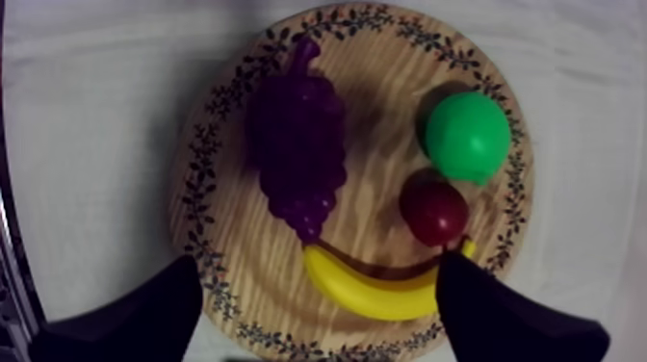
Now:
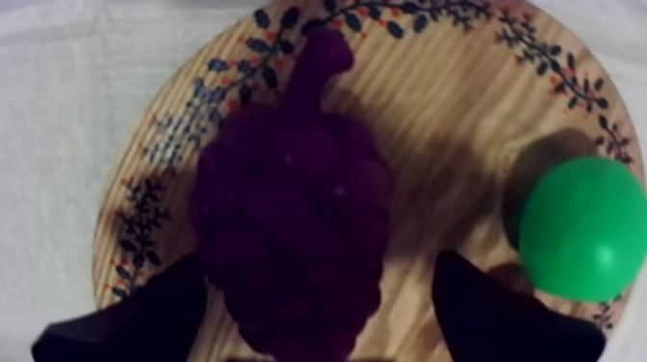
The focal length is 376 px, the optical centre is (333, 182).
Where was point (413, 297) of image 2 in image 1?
[369, 191]
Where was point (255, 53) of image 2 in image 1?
[268, 52]
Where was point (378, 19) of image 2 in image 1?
[330, 31]
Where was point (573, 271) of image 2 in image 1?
[456, 152]
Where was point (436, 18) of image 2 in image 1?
[361, 27]
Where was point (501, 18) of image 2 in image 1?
[399, 22]
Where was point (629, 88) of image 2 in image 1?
[498, 53]
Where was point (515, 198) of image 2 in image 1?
[422, 125]
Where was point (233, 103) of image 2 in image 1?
[257, 79]
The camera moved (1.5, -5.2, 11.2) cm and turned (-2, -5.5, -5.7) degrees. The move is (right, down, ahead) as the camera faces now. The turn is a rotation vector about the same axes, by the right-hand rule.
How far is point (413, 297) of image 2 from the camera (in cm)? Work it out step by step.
Same point in image 1: (369, 191)
Lens distortion: too large to triangulate
Estimated depth ≈ 16.5 cm
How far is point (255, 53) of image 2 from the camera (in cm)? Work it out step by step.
Same point in image 1: (268, 52)
Lens distortion: too large to triangulate
Estimated depth ≈ 12.4 cm
